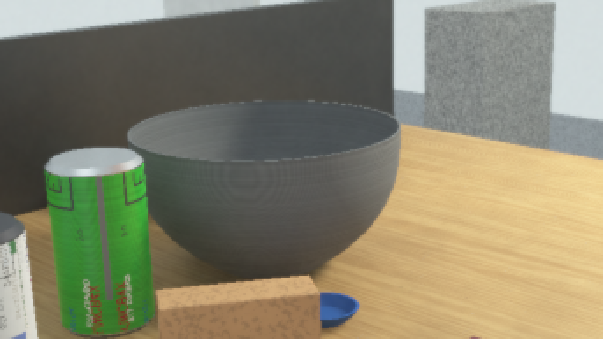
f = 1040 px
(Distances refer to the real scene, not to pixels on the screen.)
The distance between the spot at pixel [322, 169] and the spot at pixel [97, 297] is 180 mm.
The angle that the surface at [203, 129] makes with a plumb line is 4°.
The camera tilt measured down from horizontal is 15°.
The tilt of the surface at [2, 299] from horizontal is 90°.
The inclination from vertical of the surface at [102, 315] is 0°.
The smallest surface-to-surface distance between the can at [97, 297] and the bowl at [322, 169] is 25 mm.
